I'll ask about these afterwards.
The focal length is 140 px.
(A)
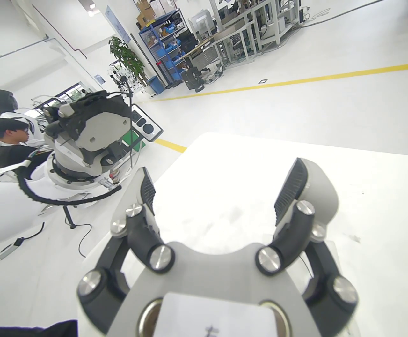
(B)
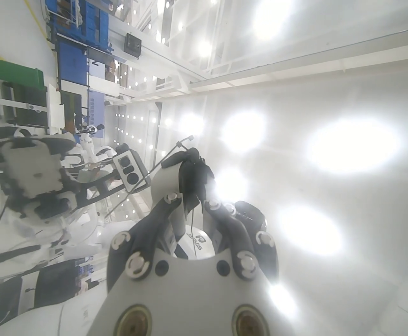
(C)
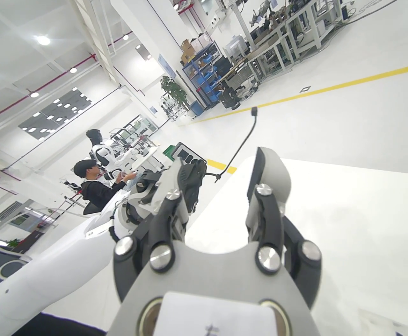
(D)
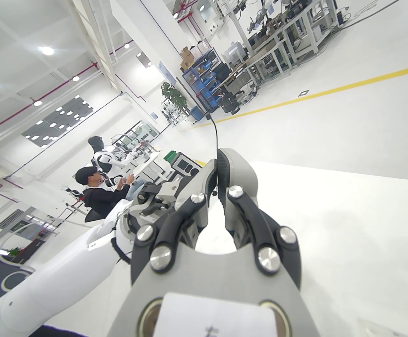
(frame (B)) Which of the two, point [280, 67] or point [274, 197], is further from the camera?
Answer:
Point [274, 197]
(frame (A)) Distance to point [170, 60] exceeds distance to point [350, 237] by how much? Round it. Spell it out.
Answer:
Three hundred ninety centimetres
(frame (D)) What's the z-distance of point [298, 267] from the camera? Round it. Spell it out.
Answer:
Six centimetres
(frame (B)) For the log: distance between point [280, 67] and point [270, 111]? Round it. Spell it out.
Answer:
Sixty-two centimetres
